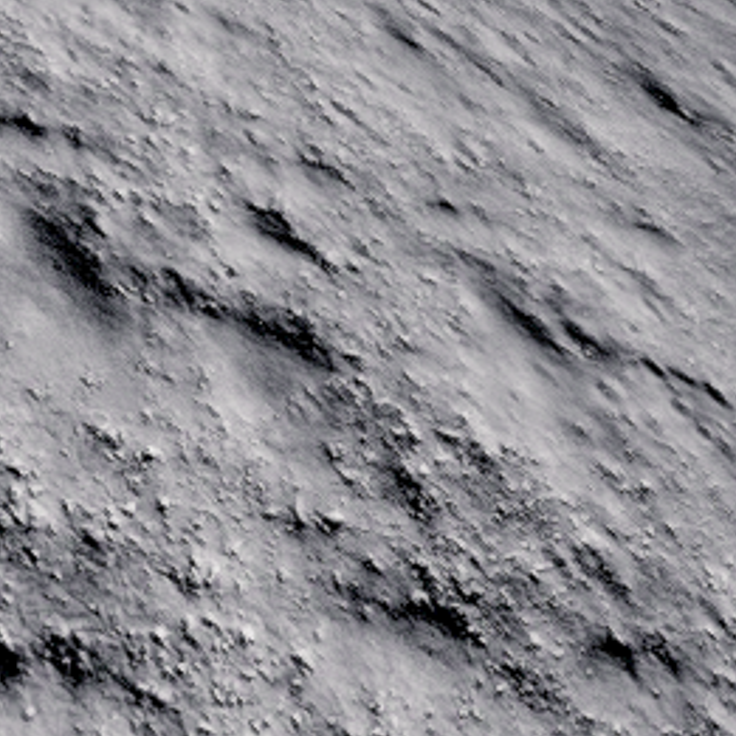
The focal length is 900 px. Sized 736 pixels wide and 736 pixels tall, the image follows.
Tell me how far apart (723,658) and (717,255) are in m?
4.94

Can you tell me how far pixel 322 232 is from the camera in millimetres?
7953

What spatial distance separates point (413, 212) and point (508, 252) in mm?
1036

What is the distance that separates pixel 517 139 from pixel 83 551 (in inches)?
276

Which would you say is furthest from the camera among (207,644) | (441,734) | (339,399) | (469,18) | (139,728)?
(469,18)

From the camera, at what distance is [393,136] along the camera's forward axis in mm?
9286

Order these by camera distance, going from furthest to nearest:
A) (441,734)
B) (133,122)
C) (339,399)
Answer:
(133,122)
(339,399)
(441,734)

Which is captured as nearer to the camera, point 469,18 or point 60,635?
point 60,635

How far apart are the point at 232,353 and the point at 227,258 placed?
939 mm

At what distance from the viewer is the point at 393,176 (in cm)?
889

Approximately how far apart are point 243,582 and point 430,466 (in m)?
1.80

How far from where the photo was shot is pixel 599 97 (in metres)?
11.9

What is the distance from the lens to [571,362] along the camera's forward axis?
8459 mm

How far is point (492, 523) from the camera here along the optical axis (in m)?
7.01

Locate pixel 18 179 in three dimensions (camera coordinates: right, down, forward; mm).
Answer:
(-2729, -1467, 6602)

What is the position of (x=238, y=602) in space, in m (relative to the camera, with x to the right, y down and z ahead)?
(-0.82, 1.35, 5.76)

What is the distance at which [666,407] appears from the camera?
869 centimetres

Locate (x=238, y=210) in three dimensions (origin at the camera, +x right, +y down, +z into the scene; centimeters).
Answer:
(-114, -139, 763)

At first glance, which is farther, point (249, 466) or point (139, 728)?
point (249, 466)

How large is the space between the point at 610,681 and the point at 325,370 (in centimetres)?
276

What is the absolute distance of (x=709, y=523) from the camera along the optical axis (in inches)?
317

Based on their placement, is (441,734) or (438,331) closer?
(441,734)

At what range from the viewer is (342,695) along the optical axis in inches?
229
